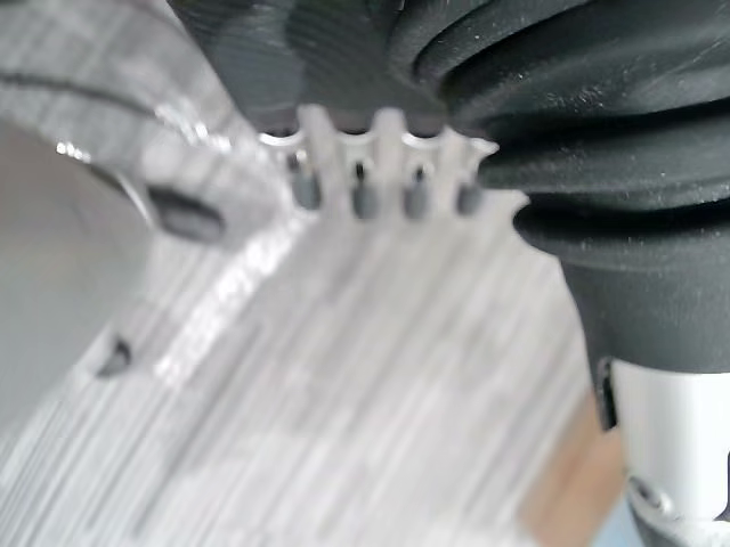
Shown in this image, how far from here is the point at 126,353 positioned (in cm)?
53.9

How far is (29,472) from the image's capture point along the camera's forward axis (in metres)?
0.523

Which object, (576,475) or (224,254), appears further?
(576,475)

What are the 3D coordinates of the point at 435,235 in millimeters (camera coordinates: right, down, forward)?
(121, -99, 696)

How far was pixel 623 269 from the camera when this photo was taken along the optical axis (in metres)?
0.070

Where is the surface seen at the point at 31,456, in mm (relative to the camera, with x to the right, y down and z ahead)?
(-530, 265, 521)

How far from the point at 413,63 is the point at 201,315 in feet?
1.927

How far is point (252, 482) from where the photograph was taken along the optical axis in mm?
669

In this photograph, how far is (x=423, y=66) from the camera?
0.232 ft

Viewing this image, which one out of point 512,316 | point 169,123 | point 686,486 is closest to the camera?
point 686,486

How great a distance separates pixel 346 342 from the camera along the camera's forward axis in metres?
0.679

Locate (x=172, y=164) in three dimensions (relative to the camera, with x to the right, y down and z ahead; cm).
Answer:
(-29.9, -17.7, 50.9)

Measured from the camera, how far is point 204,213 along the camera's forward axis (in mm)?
539

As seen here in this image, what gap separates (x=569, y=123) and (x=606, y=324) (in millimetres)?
48

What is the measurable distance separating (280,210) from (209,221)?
11.1cm

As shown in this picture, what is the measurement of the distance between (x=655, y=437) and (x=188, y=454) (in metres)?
0.710

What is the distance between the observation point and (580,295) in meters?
0.086

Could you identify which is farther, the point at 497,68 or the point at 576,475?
the point at 576,475

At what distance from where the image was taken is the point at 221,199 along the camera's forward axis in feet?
1.785

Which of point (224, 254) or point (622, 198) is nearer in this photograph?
point (622, 198)

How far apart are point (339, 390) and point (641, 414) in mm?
652

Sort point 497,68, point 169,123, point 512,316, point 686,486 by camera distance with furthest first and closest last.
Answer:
1. point 512,316
2. point 169,123
3. point 686,486
4. point 497,68

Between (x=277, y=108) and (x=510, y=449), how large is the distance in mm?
1054
